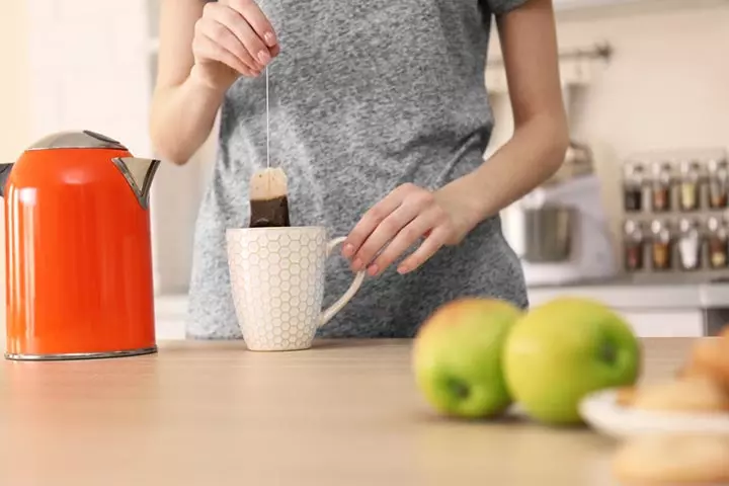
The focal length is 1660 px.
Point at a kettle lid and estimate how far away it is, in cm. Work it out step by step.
Pixel: (76, 141)
Endpoints: (27, 148), (126, 147)
Size in the image = sqrt((126 - 27)^2 + (148 - 147)^2) = 99 px
True size: about 8.5 cm
Distance = focal length * true size / size in the image = 1660 * 8.5 / 99 = 142.5 cm
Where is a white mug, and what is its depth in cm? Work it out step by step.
Pixel: (281, 285)
Endpoints: (275, 228), (288, 349)
Size in the image = sqrt((288 - 275)^2 + (349 - 228)^2) = 122 px
True size: about 10.3 cm
Distance = focal length * true size / size in the image = 1660 * 10.3 / 122 = 140.1 cm
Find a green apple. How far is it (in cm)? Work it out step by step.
Pixel: (568, 357)
Endpoints: (508, 387), (630, 327)
Size in the image = sqrt((630 - 508)^2 + (387 - 327)^2) = 136 px
True size: about 7.8 cm
Distance = focal length * true size / size in the image = 1660 * 7.8 / 136 = 95.2 cm
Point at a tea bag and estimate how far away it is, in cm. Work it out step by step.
Pixel: (269, 198)
Endpoints: (268, 227), (269, 168)
Size in the image = sqrt((269 - 268)^2 + (227 - 168)^2) = 59 px
True size: about 5.0 cm
Distance = focal length * true size / size in the image = 1660 * 5.0 / 59 = 140.7 cm
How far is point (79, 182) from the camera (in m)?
1.394
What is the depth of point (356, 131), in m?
1.609
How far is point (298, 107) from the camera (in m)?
1.616
